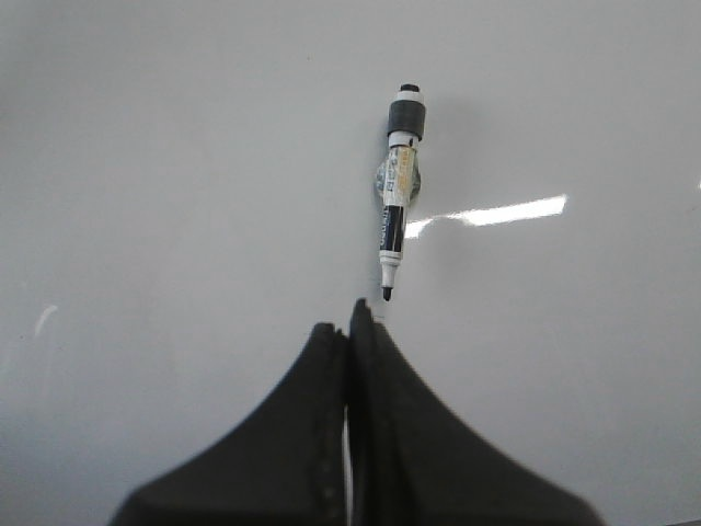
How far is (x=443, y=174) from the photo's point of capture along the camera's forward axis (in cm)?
36.5

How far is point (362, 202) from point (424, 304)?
80mm

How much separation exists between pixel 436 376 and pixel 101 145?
0.901 ft

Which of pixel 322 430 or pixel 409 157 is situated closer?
pixel 322 430

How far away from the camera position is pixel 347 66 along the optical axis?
0.374 metres

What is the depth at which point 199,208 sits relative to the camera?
14.34 inches

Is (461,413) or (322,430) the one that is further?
(461,413)

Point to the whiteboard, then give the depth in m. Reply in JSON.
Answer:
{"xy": [165, 164], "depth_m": 0.368}

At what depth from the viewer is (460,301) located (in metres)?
0.356

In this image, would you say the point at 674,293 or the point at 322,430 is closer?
the point at 322,430

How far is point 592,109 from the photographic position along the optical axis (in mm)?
367

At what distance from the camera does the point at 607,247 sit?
1.172 ft

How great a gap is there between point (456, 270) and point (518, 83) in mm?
135

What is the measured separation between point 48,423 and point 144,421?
0.062 meters

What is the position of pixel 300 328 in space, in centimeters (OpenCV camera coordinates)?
(-3.4, 5.9, 35.6)

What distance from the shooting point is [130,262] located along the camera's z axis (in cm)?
36.2

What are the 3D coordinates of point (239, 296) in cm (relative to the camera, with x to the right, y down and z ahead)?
(-7.5, 3.8, 35.8)

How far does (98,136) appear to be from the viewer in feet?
1.217

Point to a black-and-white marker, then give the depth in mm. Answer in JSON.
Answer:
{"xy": [397, 186], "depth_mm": 337}
